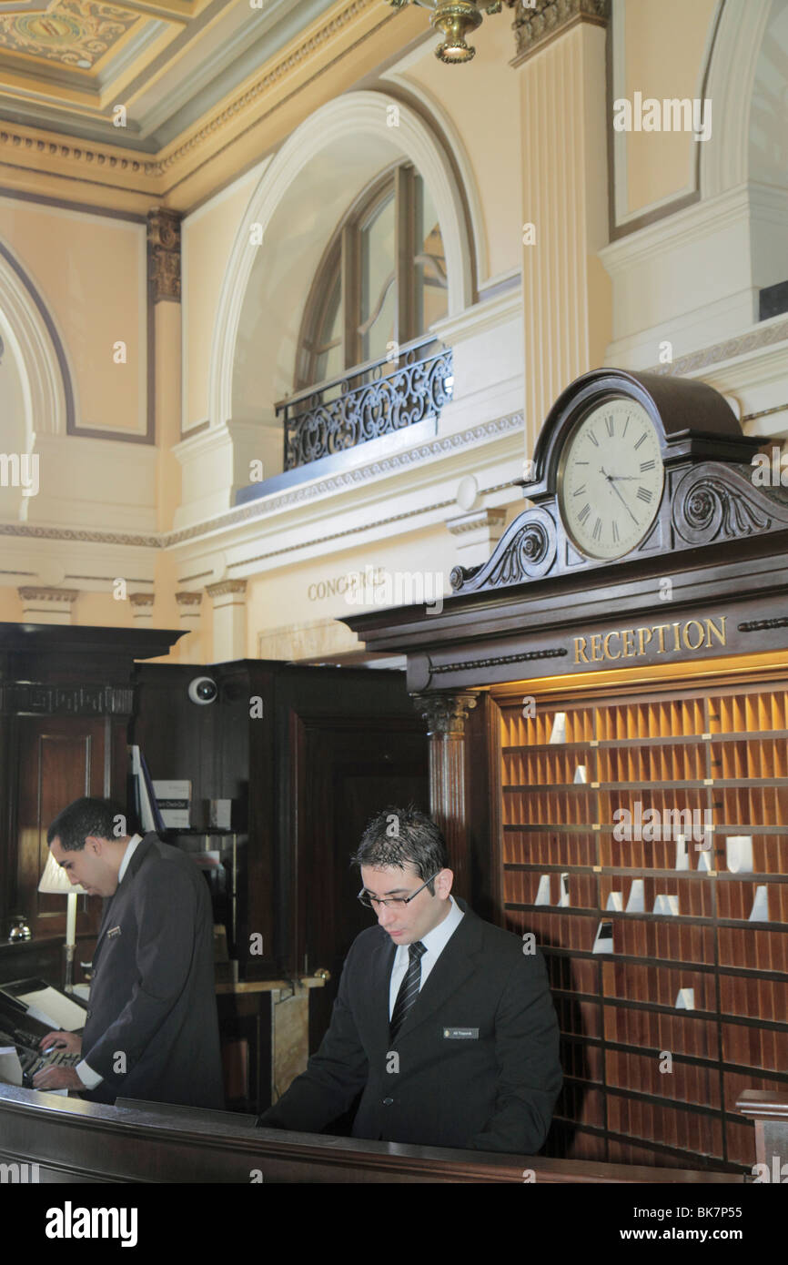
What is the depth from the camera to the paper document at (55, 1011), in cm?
507.4
